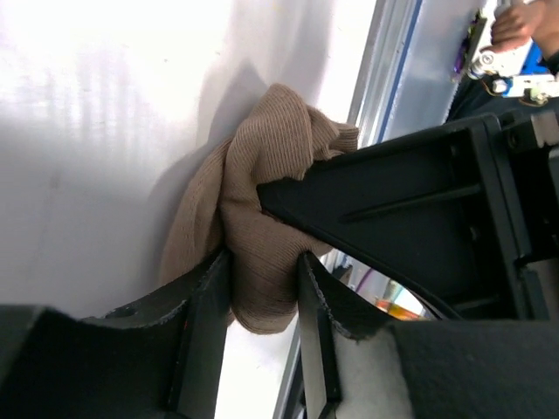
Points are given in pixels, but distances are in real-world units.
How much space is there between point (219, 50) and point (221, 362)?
0.11 meters

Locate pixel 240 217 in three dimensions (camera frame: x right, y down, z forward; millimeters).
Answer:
(-14, 2, 130)

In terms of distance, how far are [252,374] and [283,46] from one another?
0.22 metres

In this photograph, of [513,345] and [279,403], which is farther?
[279,403]

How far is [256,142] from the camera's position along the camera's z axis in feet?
0.40

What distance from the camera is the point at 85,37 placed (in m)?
0.07

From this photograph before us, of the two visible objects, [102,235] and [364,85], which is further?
[364,85]

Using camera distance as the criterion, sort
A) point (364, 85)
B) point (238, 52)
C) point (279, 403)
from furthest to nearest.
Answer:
point (279, 403)
point (364, 85)
point (238, 52)

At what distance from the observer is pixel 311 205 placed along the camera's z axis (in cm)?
13.1

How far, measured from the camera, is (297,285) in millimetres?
140

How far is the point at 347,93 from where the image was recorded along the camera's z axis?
0.707 feet

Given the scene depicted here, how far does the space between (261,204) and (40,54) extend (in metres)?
0.08

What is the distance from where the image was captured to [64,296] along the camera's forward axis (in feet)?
0.31

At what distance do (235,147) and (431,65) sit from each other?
35.0 cm

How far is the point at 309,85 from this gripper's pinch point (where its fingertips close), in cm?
8.6

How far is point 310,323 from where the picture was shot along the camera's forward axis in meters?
0.09

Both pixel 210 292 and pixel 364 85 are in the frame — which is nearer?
pixel 210 292

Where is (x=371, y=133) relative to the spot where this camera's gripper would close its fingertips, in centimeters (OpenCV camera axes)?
(8.3, -8.2, 13.3)

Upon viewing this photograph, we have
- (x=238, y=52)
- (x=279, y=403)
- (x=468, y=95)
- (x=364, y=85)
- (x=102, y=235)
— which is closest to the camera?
(x=102, y=235)

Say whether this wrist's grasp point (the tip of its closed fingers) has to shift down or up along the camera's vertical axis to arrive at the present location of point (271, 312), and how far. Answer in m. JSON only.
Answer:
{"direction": "down", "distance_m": 0.023}

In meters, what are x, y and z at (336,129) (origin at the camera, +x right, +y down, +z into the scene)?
(0.022, -0.031, 0.130)

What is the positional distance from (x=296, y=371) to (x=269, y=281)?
262 millimetres

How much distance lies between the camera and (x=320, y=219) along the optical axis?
130 millimetres

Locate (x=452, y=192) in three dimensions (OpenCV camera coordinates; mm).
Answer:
(59, -7, 115)

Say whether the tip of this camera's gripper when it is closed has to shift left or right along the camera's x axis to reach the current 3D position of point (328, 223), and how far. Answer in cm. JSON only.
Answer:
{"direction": "right", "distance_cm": 2.5}

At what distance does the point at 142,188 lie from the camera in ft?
0.34

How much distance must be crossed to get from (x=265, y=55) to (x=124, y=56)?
61mm
